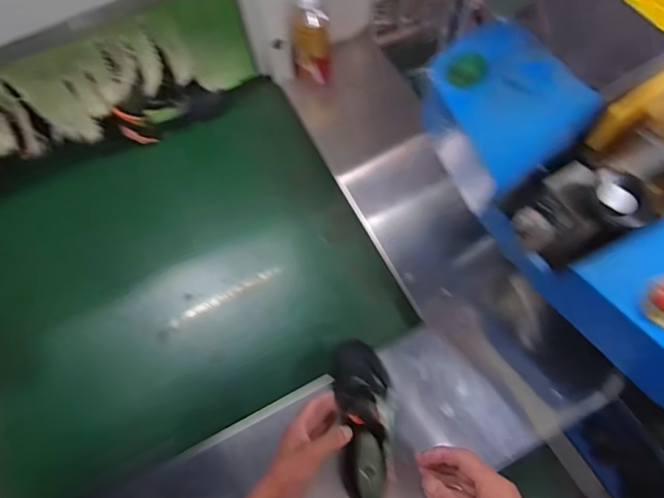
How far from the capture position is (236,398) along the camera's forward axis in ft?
2.426

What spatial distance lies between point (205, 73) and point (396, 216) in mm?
474

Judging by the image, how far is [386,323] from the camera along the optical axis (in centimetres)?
73.5

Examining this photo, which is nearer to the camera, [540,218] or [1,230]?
[540,218]

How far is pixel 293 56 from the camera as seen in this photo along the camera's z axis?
857 millimetres

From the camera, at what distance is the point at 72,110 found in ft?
2.584

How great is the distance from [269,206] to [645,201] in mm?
590

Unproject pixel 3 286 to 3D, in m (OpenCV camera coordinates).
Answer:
(-0.613, 0.071, 0.798)

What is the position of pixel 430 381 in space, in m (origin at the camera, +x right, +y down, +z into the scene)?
(0.159, 0.215, 0.691)

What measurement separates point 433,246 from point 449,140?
243 millimetres

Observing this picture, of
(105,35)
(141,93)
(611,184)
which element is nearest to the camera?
(611,184)

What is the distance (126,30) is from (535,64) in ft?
2.133

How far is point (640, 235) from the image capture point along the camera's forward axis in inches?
20.54

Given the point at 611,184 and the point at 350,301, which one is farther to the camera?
the point at 350,301

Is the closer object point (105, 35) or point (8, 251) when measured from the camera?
point (105, 35)

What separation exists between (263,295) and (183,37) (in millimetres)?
495

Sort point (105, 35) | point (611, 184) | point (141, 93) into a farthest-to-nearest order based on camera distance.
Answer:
point (141, 93), point (105, 35), point (611, 184)

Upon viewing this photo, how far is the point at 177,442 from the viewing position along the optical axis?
0.676 meters

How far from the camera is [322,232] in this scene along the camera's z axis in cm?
82.8

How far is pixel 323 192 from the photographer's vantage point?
32.75 inches

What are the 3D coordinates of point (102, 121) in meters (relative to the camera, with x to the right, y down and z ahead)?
(-0.439, -0.244, 0.825)

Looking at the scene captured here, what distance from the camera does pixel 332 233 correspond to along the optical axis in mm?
822

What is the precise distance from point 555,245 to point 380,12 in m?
1.357
